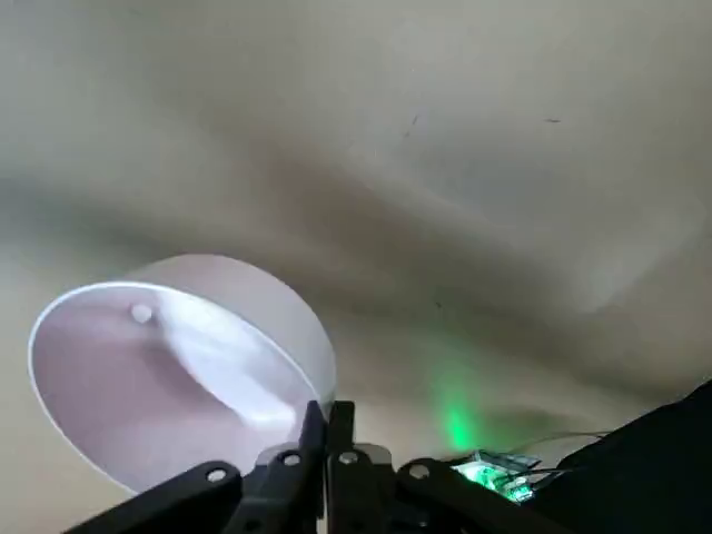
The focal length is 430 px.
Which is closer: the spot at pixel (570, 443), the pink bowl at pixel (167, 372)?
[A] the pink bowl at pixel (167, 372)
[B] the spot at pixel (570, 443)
[A] the pink bowl at pixel (167, 372)
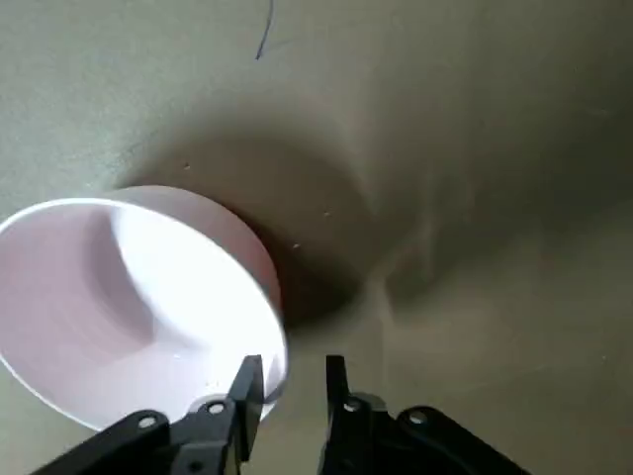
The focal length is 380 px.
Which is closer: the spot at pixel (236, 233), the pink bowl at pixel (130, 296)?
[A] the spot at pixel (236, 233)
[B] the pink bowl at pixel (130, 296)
[A] the spot at pixel (236, 233)
